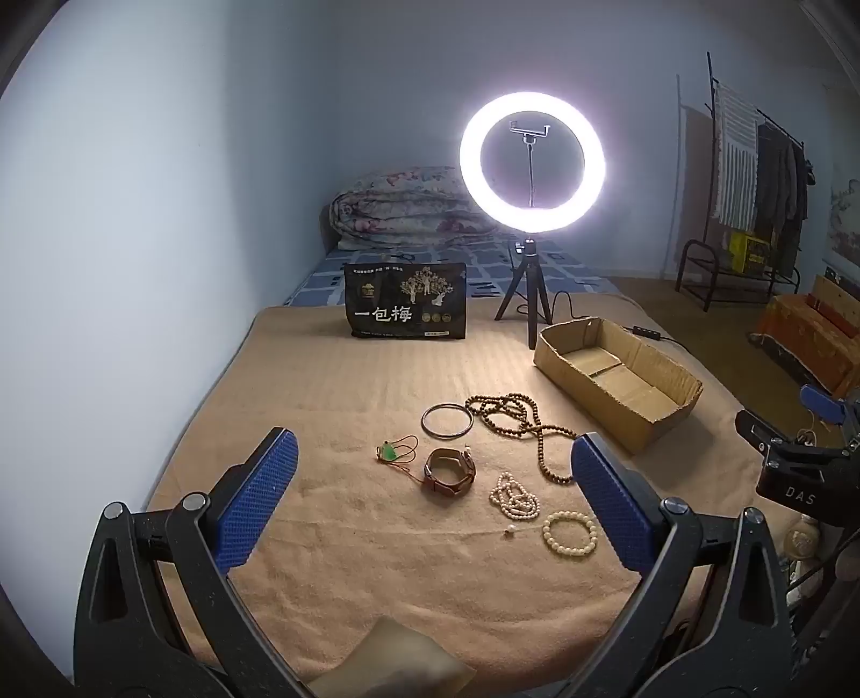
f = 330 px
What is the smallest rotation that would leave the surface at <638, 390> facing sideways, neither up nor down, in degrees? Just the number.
86

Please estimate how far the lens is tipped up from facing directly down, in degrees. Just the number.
58

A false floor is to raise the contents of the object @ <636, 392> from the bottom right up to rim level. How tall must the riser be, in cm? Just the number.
5.7

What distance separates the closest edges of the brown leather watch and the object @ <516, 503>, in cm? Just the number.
2.4

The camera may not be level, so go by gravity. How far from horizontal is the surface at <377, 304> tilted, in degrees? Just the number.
77

